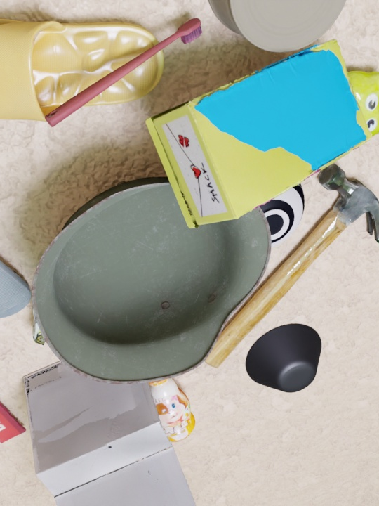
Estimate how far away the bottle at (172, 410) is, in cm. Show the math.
Endpoints: (162, 379), (182, 439)
Actual span ≈ 9.4 cm
Span in pixels = sqrt((182 - 162)^2 + (439 - 379)^2) = 63 px
Focal length ≈ 640 px
Depth = focal length * actual span / span in pixels = 640 * 9.4 / 63 = 95.5 cm
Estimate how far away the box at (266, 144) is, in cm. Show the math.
Endpoints: (169, 179), (378, 82)
Actual span ≈ 24.1 cm
Span in pixels = sqrt((378 - 169)^2 + (179 - 82)^2) = 230 px
Depth = focal length * actual span / span in pixels = 640 * 24.1 / 230 = 67.1 cm
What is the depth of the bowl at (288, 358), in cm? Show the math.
Endpoints: (246, 356), (320, 356)
Actual span ≈ 11.1 cm
Span in pixels = 320 - 246 = 74 px
Depth = focal length * actual span / span in pixels = 640 * 11.1 / 74 = 96.0 cm
